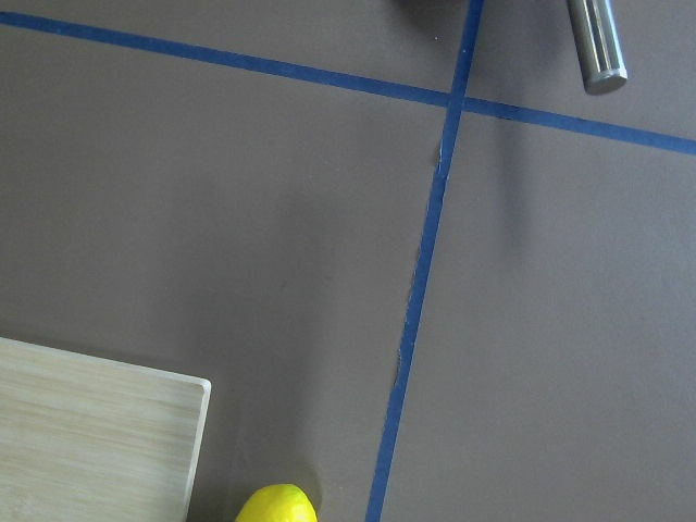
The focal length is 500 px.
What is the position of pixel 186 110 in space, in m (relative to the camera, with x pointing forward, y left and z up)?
(0.358, 0.116, 0.106)

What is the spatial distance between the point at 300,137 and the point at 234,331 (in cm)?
14.4

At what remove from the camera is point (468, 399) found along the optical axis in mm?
349

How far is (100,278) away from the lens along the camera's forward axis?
13.99 inches

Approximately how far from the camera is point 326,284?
353mm

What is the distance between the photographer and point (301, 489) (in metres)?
0.35

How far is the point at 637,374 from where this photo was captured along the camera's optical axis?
0.35 meters

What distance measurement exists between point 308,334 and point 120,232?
0.15m

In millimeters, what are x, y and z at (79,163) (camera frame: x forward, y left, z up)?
(358, 192, 68)

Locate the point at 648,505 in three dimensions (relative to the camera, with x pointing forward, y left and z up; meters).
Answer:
(0.345, -0.206, -0.170)

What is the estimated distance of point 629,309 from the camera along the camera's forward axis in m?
0.35

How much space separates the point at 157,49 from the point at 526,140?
0.27 metres

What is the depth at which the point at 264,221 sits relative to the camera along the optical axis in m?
0.35

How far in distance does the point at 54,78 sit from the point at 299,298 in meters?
0.24

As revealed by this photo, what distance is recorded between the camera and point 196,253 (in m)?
0.35

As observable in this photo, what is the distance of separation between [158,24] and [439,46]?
0.20 metres

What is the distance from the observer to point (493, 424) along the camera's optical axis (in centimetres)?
34.8

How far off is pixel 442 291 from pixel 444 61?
0.534 feet
